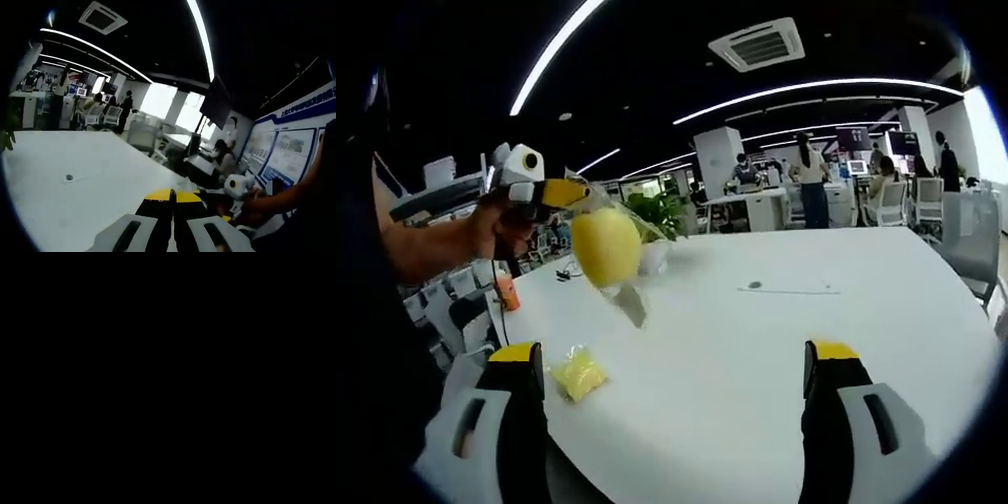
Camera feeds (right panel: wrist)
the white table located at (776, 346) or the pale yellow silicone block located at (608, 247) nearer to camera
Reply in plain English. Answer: That's the pale yellow silicone block.
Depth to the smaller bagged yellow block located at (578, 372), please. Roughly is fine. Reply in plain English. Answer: Somewhere near 33 cm.
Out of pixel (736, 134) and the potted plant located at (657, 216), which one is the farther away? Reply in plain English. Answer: Pixel (736, 134), I'd say.
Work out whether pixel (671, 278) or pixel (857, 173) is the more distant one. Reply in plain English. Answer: Pixel (857, 173), I'd say.
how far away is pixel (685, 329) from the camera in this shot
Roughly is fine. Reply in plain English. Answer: I'd estimate 48 cm.
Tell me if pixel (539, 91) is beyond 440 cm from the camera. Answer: no
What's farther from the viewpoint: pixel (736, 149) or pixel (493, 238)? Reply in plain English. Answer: I'd go with pixel (736, 149).
